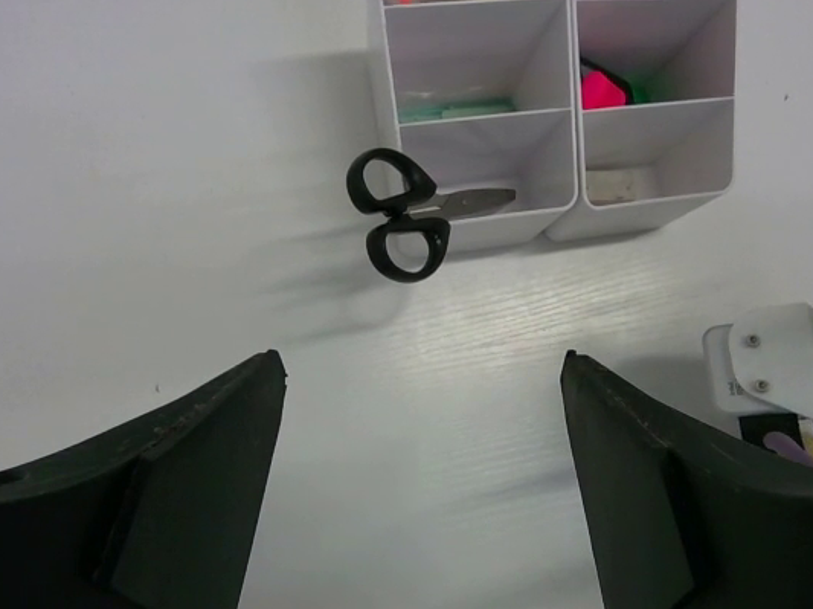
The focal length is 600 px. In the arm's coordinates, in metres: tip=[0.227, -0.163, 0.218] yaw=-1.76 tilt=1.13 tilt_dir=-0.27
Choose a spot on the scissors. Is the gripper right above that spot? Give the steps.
Scissors: at (420, 211)
Where the gripper would land: (371, 412)
Gap right in the picture ≈ 0.016 m
Gap up in the picture ≈ 0.095 m
Picture right, in the arm's axes = (cos(yaw), sin(yaw)) = (cos(-1.76), sin(-1.76)) = (-0.188, -0.982)
Picture up, in the arm's axes = (-sin(yaw), cos(yaw)) = (0.982, -0.188)
Move = gap right × picture right + gap up × picture up = 0.016 × (-0.188, -0.982) + 0.095 × (0.982, -0.188) = (0.090, -0.034) m
New position = tip + move = (0.227, -0.163) + (0.090, -0.034) = (0.317, -0.197) m
Length of the move = √(0.090² + (-0.034)²) = 0.096 m
Lined up (within 0.02 m)? 0.096 ≥ 0.02, so no
